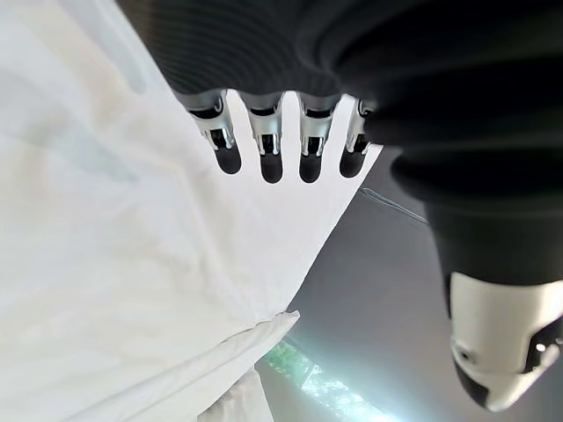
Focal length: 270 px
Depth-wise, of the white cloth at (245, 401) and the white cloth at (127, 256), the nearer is the white cloth at (127, 256).
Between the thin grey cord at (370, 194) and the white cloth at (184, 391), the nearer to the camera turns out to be the white cloth.
